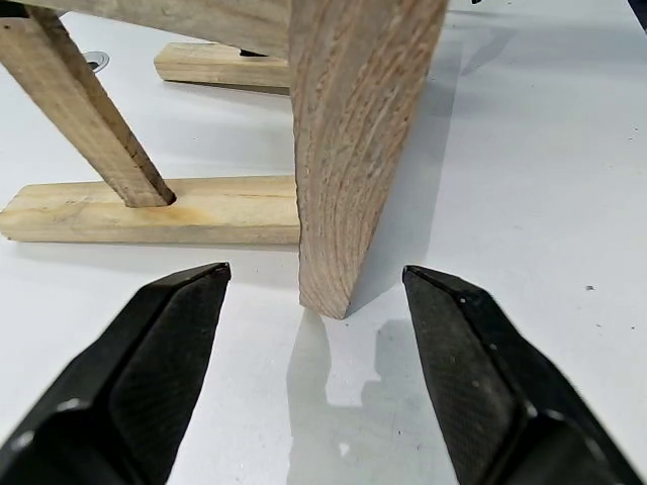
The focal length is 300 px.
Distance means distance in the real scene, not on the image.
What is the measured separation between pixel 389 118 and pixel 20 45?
0.136 metres

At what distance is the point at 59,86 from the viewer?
0.394ft

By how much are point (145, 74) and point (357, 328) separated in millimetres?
337

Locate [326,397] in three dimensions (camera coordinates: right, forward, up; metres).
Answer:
(0.001, 0.146, -0.066)

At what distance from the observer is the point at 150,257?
19.4 centimetres

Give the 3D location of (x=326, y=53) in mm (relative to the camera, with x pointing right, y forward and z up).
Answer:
(0, 63, 42)

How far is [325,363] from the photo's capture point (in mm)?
154

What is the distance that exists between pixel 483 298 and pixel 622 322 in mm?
142

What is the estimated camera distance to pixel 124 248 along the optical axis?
0.198 m

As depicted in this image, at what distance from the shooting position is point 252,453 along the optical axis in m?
0.135

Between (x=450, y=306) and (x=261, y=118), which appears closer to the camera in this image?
(x=450, y=306)

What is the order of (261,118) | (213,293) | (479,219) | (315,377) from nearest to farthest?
1. (213,293)
2. (315,377)
3. (479,219)
4. (261,118)

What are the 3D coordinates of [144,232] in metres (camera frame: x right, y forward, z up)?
(-0.108, 0.184, 0.015)

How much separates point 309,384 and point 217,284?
81 millimetres

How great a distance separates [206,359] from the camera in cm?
8.6

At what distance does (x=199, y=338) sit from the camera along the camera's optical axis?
0.081m

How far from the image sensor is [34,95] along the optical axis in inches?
4.85

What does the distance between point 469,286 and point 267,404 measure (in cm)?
11.3

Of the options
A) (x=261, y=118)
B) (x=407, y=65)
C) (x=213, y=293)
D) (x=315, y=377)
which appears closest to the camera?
(x=407, y=65)

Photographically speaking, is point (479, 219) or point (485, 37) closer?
point (479, 219)

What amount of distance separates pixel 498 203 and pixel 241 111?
0.220 m

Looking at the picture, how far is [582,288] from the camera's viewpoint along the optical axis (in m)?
0.163
